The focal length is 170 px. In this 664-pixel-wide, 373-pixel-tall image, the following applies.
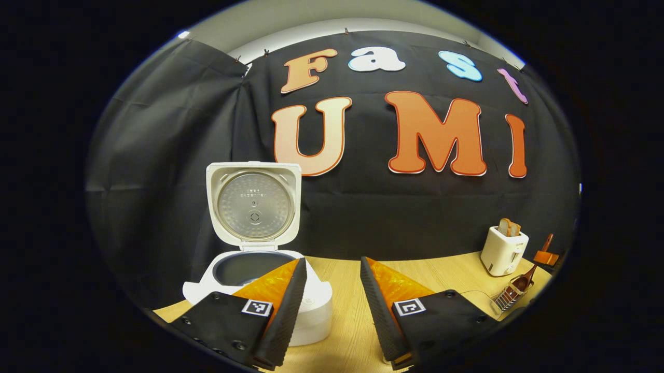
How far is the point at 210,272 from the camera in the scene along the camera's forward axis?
0.232 meters

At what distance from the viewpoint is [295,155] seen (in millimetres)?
580

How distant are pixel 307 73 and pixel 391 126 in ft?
1.597

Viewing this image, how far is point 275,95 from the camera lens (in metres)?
0.638

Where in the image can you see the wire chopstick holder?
(508, 297)

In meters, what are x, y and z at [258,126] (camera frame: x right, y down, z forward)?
(-0.373, -0.364, 0.730)

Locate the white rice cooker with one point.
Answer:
[310, 304]

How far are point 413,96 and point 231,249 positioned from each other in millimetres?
1013

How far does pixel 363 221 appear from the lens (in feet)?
1.779

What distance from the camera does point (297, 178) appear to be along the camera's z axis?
405 millimetres

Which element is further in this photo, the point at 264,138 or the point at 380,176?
the point at 264,138

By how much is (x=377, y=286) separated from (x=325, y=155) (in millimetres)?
487

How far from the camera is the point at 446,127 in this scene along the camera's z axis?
40.5 centimetres

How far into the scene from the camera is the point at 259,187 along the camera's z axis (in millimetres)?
379

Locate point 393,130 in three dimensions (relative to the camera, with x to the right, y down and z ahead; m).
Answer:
(0.193, -0.207, 0.463)

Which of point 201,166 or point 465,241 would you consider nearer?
point 465,241

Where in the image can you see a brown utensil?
(525, 278)

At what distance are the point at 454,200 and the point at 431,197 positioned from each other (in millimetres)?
104

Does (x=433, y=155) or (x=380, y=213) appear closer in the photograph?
(x=433, y=155)

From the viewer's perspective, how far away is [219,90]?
60.5 cm
